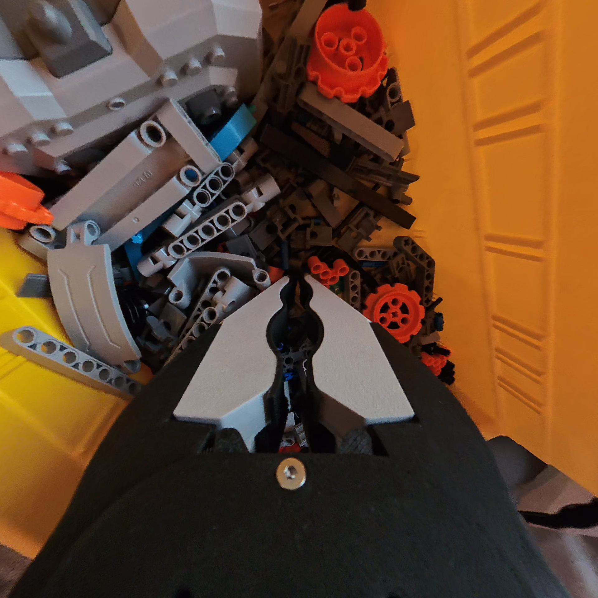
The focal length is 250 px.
The depth gap between the surface at [220, 107] and the farther surface at [595, 472] is 2.4 cm.
The depth gap between the surface at [315, 455] and the farther surface at [91, 245] is 5.4 cm.
From where the picture was taken, the surface at [224, 301] is about 11.5 cm away.
The depth at the surface at [75, 207] is 9.6 cm.
distance from the surface at [315, 455] to the surface at [91, 245] is roughly 12.0 cm
Seen from the camera, the surface at [377, 61] lies at a depth of 10.7 cm.
